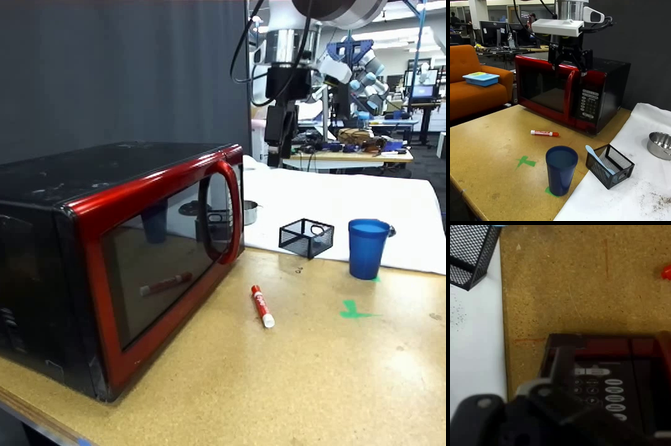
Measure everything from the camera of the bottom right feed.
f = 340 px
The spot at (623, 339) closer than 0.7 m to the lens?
yes
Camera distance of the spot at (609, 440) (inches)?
That's 3.4 in.
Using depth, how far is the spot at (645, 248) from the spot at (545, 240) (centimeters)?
Roughly 11.9 cm in a straight line.
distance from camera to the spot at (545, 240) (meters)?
It's about 0.402 m away.
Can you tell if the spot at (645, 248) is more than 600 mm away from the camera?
no
